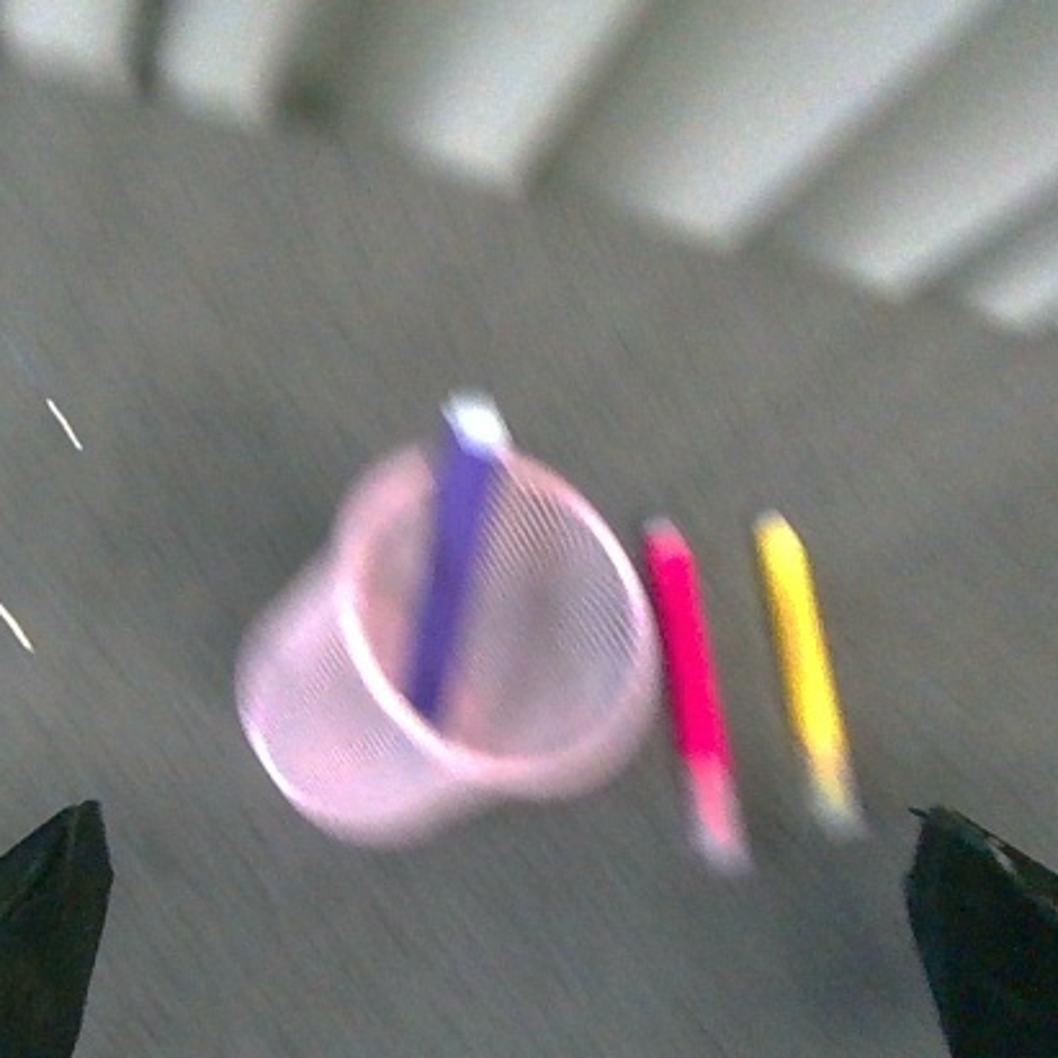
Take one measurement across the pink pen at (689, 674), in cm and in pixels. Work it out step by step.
Actual span ~ 14.2 cm
Endpoints: (662, 522), (724, 869)
Span in pixels = sqrt((724 - 662)**2 + (869 - 522)**2) = 352 px
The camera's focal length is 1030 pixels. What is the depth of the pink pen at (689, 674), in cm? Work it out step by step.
Depth = focal length * actual span / span in pixels = 1030 * 14.2 / 352 = 41.6 cm
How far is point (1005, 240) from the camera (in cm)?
57.4
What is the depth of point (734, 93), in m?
0.46
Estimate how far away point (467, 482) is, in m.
0.25
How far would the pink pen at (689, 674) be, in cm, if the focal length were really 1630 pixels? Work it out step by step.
Depth = focal length * actual span / span in pixels = 1630 * 14.2 / 352 = 65.8 cm
